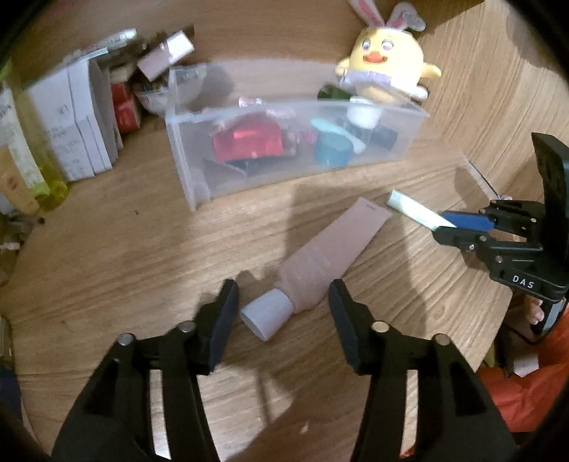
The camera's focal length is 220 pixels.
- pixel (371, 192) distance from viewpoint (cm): 20
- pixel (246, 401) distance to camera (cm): 9
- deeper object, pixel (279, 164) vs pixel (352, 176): pixel (352, 176)
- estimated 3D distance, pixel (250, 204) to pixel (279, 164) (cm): 4
